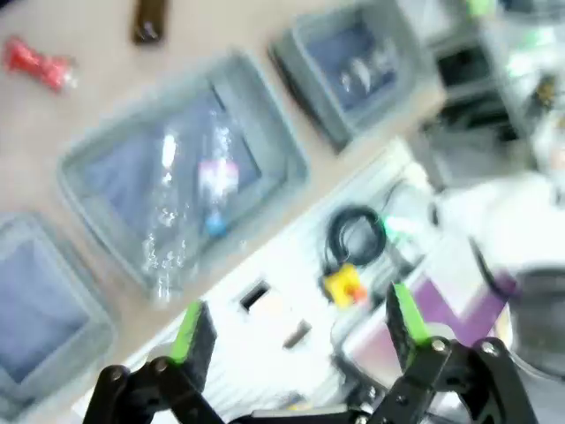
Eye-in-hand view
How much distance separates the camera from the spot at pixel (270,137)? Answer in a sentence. The camera's distance to the spot at pixel (270,137) comes out to 18.9 in.
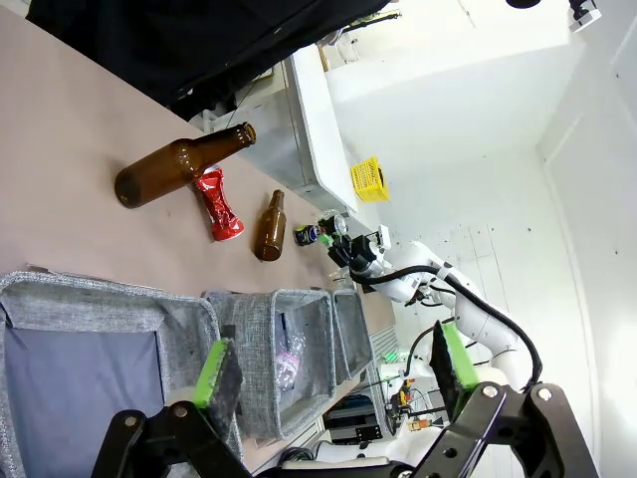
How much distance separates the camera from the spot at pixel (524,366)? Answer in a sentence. The camera's distance to the spot at pixel (524,366) comes out to 31.3 in.
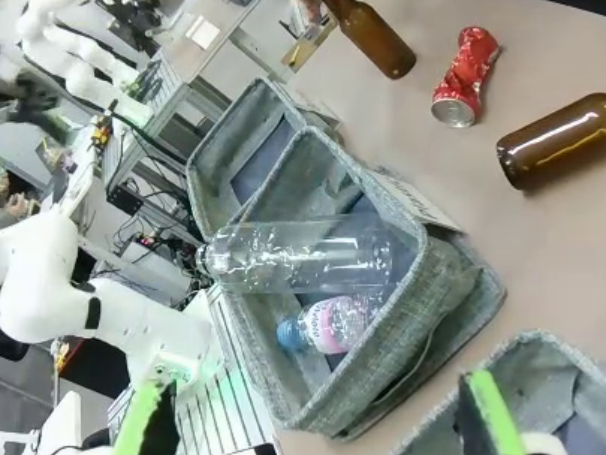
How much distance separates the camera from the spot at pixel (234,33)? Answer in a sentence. The camera's distance to the spot at pixel (234,33) comes out to 90.5 in.
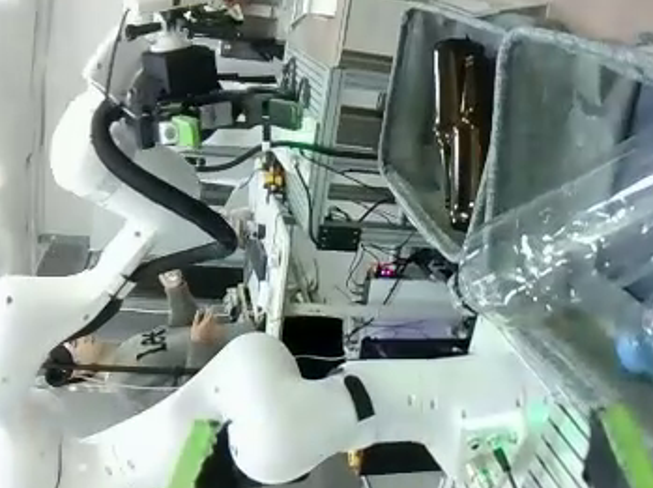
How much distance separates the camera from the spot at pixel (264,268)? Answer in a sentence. The camera's distance to the spot at pixel (264,268) comes out to 108.2 in.
